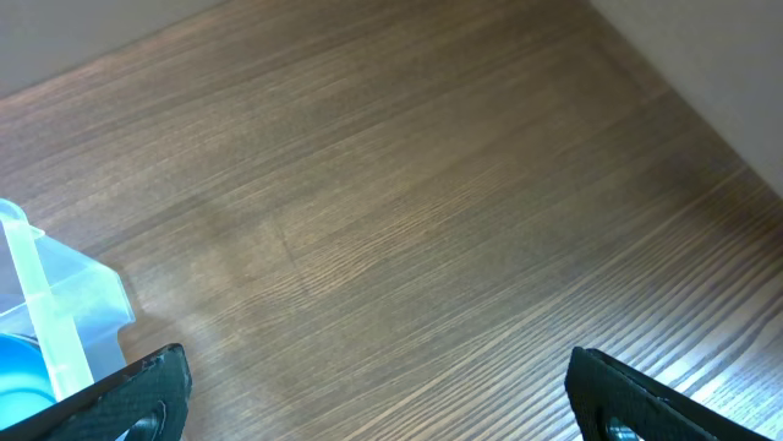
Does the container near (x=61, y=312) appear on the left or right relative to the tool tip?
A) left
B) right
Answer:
A
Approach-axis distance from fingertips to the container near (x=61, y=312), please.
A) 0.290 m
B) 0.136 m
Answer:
B
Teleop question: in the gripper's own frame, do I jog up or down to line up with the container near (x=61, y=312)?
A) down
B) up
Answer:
A
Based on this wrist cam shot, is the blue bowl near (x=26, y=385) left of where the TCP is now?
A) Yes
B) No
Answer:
A
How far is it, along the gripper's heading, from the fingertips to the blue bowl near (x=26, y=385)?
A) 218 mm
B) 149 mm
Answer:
B
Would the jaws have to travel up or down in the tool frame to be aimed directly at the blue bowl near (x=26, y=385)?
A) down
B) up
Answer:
A
